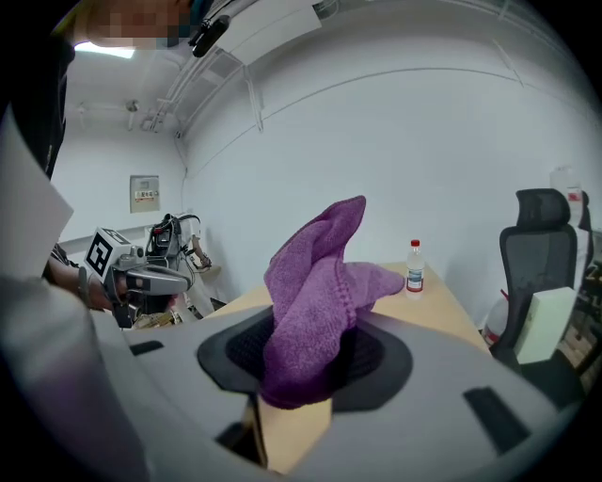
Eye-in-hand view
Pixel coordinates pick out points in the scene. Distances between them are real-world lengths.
The direct distance between point <258, 240> and point <257, 156> works out to 0.80 m.
Point <334, 313> appears at a camera distance of 0.07 m.
The 3D distance between point <423, 265> and point <259, 227> comes to 1.25 m.
Point <219, 281> lies at a distance from point <269, 250> of about 1.18 m.
From where the picture was taken, point <257, 156> is about 1.19 m away.
In camera coordinates, point <219, 281> has a depth of 1.84 m.
